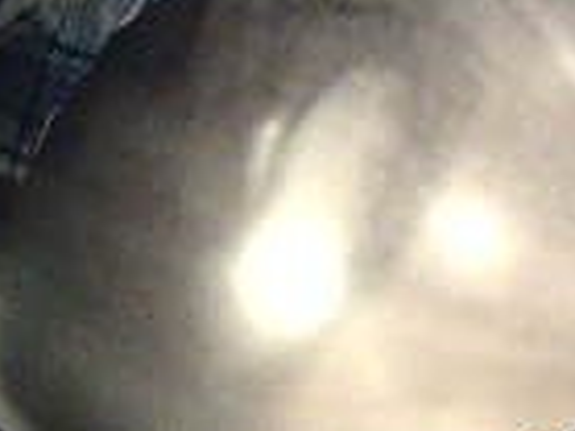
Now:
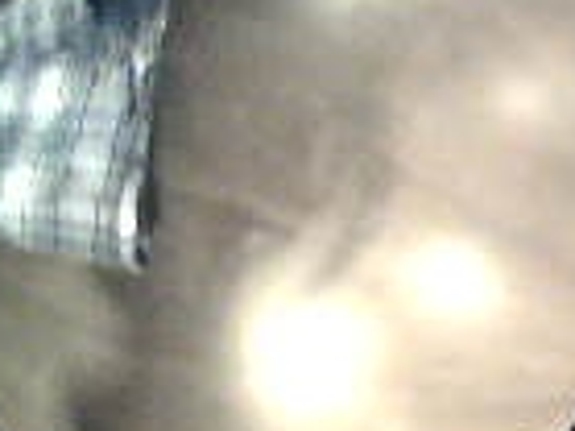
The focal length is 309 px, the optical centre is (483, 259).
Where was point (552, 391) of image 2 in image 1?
out of view
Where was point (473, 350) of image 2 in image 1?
out of view
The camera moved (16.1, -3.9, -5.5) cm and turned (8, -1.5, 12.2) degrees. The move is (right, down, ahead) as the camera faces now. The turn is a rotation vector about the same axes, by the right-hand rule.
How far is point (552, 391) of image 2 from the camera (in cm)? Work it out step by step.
In image 1: out of view, so can't triangulate
Estimated depth ≈ 42.0 cm
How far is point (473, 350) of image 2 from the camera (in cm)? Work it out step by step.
In image 1: out of view, so can't triangulate
Estimated depth ≈ 30.9 cm
